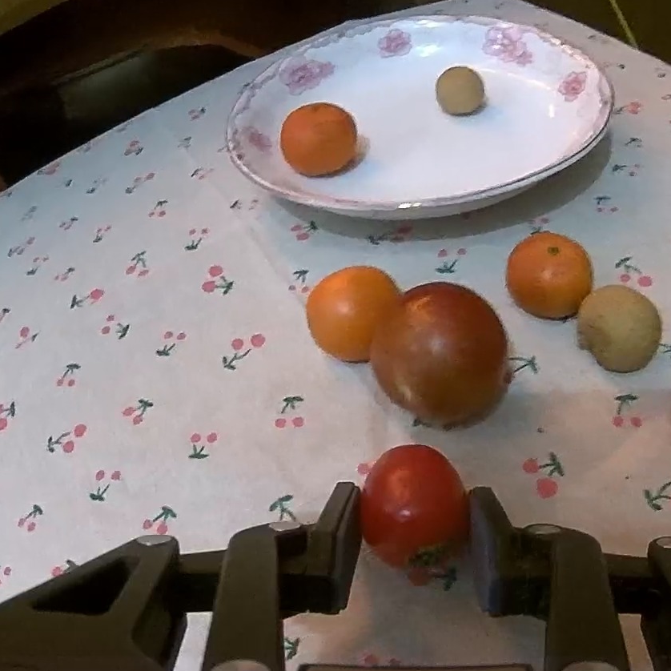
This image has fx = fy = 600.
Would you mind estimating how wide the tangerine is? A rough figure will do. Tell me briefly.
About 38 millimeters, judging by the image.

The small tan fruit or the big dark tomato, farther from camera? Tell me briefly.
the small tan fruit

